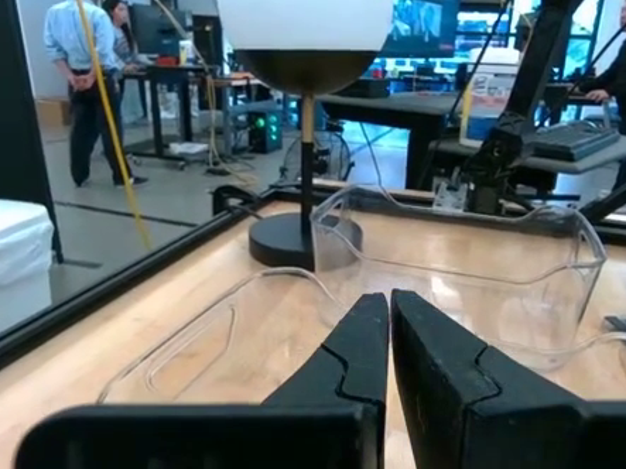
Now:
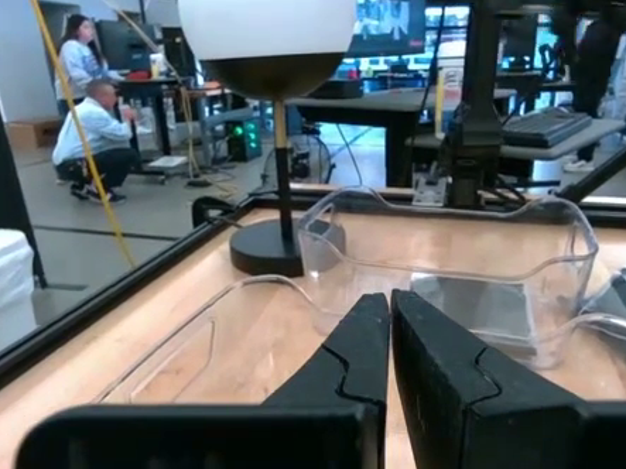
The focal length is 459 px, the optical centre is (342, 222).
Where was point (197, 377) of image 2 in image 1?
[213, 363]
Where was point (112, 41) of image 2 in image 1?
[143, 25]
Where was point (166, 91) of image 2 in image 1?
[192, 78]
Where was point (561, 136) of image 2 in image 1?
[588, 150]
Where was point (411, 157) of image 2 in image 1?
[433, 161]
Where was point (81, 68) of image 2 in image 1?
[111, 50]
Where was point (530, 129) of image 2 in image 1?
[557, 141]
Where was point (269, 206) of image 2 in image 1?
[289, 200]
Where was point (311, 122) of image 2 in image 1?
[335, 119]
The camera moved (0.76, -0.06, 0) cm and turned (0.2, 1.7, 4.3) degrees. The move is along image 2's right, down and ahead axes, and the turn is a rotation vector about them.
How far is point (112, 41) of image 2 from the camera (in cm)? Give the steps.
Same point in image 1: (143, 25)
Lens distortion: small
Without the rotation = (143, 25) rotated by (-0.2, -1.7, -4.3) degrees = (112, 40)
Parallax in y = 40 − 41 = -1 px, too small to triangulate
Depth by eye ≈ 361.3 cm
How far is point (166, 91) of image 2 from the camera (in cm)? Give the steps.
Same point in image 1: (192, 78)
Lens distortion: small
Without the rotation = (192, 78) rotated by (-0.2, -1.7, -4.3) degrees = (166, 91)
Parallax in x = 166 − 166 = 0 px, too small to triangulate
Depth by eye ≈ 374.8 cm
